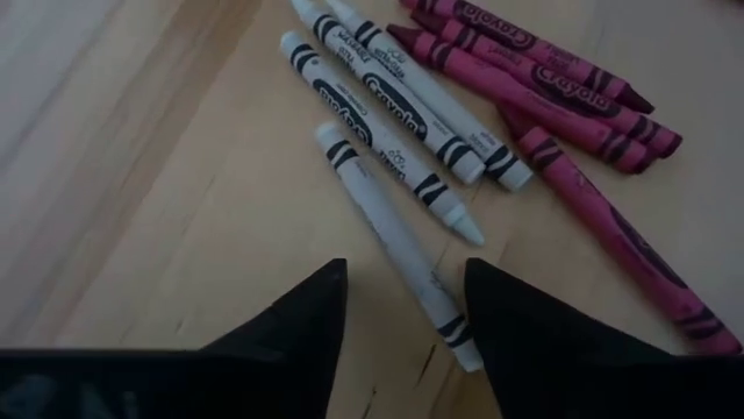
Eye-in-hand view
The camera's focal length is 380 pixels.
A scan reads the image's pixels row by row starting from the bottom. Which does it reach first, the magenta crayon at (502, 30) or the silvery crayon at (507, 170)?
The silvery crayon.
With a dark bar growing down from the image's top, would the silvery-grey crayon at (414, 265) stay uncovered longer than the magenta crayon at (502, 30)?
Yes.
To tow the magenta crayon at (502, 30) toward the nearer side edge of the picture, do you pull it left?
No.
